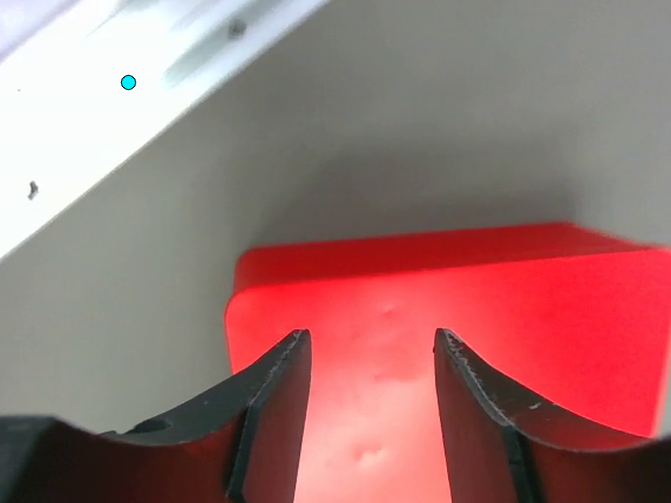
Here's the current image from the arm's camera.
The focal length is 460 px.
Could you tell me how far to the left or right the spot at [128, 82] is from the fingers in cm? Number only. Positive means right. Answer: -11.7
